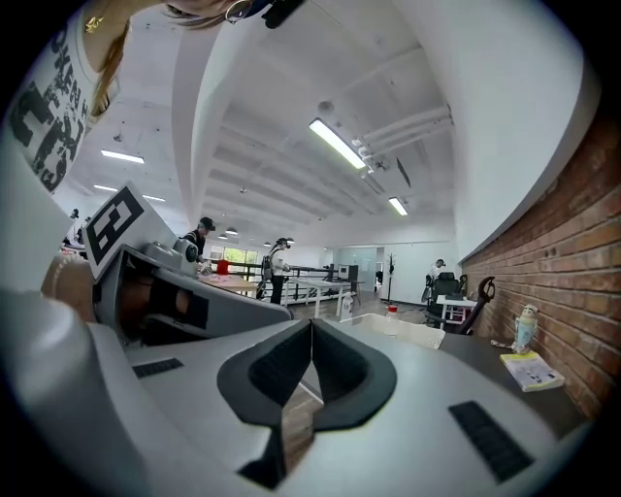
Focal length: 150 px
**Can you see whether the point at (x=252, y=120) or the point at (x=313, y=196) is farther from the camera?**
point at (x=313, y=196)

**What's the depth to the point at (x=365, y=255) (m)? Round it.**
5.7

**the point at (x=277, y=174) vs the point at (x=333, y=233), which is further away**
point at (x=333, y=233)

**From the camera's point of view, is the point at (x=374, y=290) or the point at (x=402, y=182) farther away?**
point at (x=374, y=290)

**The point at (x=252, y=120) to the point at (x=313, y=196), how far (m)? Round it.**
3.2

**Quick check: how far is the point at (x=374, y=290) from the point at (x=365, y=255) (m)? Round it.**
1.4

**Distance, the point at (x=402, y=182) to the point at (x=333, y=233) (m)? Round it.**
4.3

